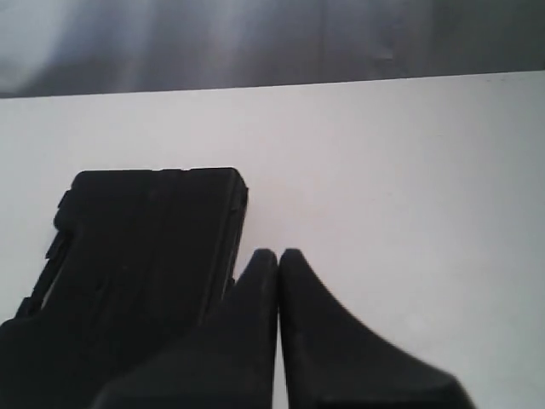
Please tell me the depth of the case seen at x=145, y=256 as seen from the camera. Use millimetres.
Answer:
~426 mm
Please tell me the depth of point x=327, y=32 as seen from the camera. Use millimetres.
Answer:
~730 mm
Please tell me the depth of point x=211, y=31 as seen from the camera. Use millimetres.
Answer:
~768 mm
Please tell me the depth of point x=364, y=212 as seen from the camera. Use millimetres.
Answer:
~482 mm
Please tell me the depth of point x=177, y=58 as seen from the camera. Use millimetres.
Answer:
~821 mm
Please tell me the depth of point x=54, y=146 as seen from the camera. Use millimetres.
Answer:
~646 mm
